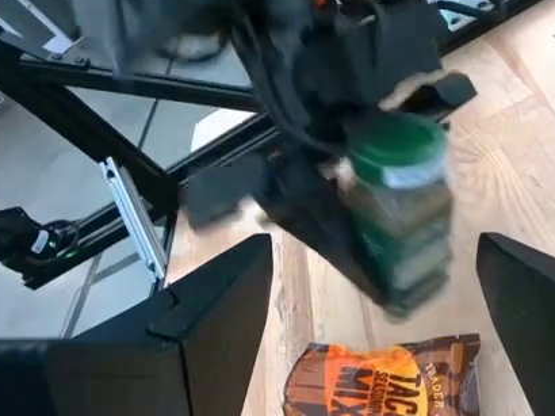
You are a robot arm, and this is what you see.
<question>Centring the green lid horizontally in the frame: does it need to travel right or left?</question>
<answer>left</answer>
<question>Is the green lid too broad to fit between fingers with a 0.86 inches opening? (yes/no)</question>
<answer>Yes</answer>
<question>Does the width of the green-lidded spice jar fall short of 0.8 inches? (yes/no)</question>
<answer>No</answer>
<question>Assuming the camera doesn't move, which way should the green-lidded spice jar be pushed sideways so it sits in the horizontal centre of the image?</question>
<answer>left</answer>
